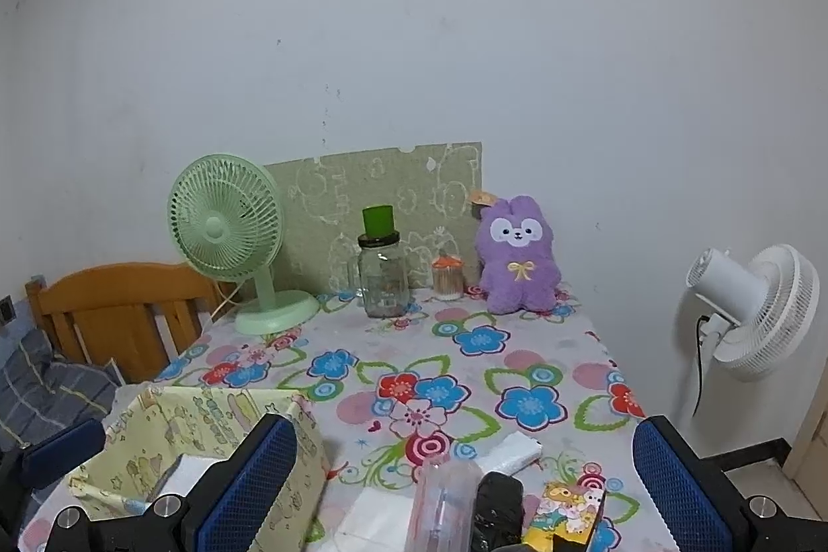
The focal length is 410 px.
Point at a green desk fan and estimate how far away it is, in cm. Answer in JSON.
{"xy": [226, 209], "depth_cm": 54.1}
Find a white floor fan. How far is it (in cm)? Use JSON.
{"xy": [766, 301], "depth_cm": 61.1}
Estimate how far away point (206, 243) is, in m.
0.552
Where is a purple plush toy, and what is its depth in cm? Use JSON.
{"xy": [520, 275], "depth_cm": 67.4}
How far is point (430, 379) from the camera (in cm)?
52.0
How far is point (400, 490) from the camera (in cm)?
34.7
